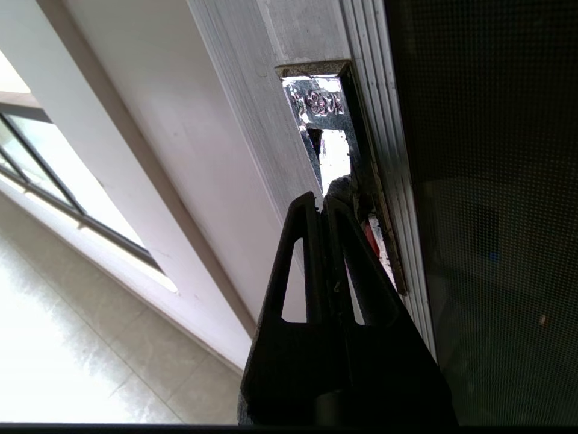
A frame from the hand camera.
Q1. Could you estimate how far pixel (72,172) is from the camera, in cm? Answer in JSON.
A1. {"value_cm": 172.6}

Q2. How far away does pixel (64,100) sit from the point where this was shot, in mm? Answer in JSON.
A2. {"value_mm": 902}

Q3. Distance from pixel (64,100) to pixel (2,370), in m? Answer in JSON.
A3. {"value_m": 2.172}

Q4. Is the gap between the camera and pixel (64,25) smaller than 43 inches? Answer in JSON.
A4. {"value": true}

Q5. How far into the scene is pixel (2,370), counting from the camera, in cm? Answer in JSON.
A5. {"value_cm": 229.3}

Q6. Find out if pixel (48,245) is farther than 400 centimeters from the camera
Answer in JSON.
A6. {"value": false}

